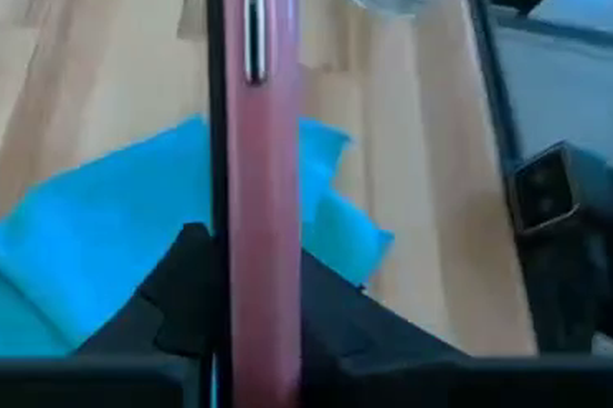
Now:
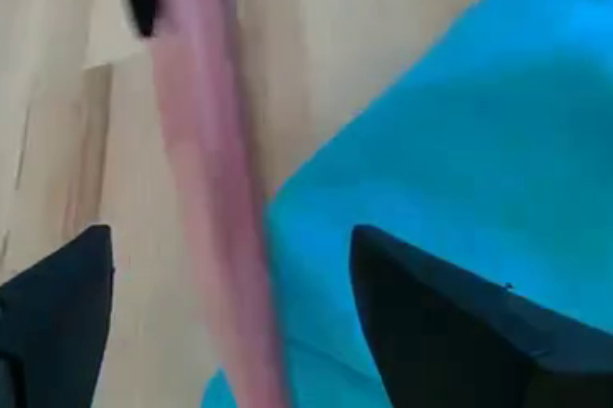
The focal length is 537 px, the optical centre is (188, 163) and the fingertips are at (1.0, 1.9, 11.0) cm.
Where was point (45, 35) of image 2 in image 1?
out of view
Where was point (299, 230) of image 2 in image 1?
[35, 213]
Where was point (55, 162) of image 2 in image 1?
out of view
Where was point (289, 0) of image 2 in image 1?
[92, 56]
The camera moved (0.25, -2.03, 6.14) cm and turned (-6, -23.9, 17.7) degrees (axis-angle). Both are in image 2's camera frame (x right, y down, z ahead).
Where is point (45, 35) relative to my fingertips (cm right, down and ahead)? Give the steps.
In image 1: out of view, so can't triangulate
Depth ≈ 33.8 cm
Right of the camera = (x − centre x) × depth ÷ focal length = (45 − 188) × 33.8 ÷ 537 = -9.0 cm
Down from the camera = (y − centre y) × depth ÷ focal length = (35 − 163) × 33.8 ÷ 537 = -8.1 cm
Offset = (right, down, depth) − fingertips = (-9.0, -8.1, 33.8) − (1.0, 1.9, 11.0) = (-10.0, -10.0, 22.8) cm
If I closed now, would that point be between the fingertips? no
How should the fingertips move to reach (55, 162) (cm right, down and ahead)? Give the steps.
In image 1: out of view, so can't triangulate
Depth ≈ 29.8 cm
Right of the camera = (x − centre x) × depth ÷ focal length = (55 − 188) × 29.8 ÷ 537 = -7.4 cm
Down from the camera = (y − centre y) × depth ÷ focal length = (162 − 163) × 29.8 ÷ 537 = -0.1 cm
Offset = (right, down, depth) − fingertips = (-7.4, -0.1, 29.8) − (1.0, 1.9, 11.0) = (-8.4, -2.0, 18.8) cm
If I closed now, would that point be between the fingertips? no
